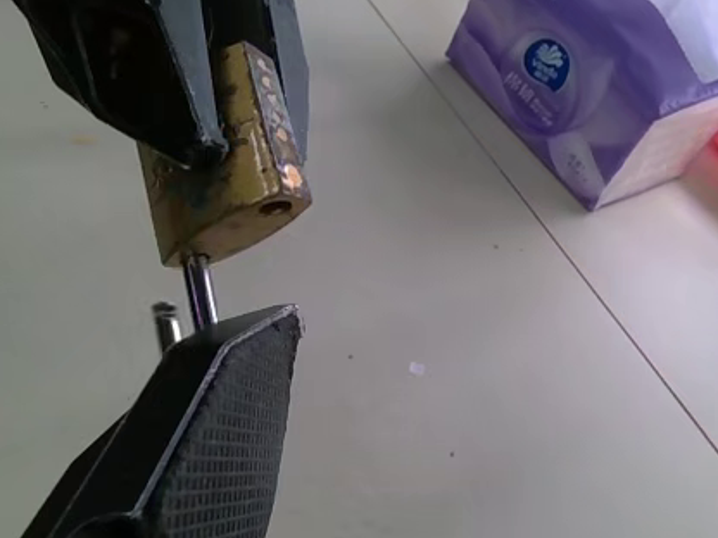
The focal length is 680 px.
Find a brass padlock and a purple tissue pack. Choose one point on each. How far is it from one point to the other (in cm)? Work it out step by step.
Brass padlock: pixel (218, 211), depth ~ 10.4 cm
Purple tissue pack: pixel (579, 62), depth ~ 34.0 cm
Offset in the image plane ~ 14.9 cm
Depth offset = 34.0 - 10.4 = 23.6 cm
Distance = sqrt(offset in the image plane**2 + depth offset**2) = sqrt(14.9**2 + 23.6**2) = 27.9 cm
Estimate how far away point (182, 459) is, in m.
0.06
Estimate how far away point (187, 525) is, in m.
0.06
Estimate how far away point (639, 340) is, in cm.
31.5
